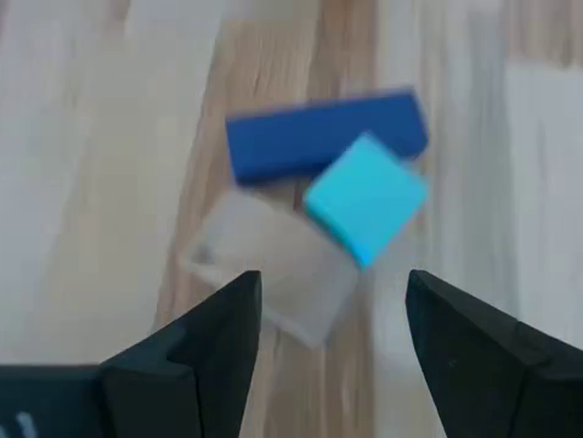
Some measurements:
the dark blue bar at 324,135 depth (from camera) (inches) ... 6
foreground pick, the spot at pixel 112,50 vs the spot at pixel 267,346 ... spot at pixel 267,346
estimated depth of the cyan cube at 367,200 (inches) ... 5
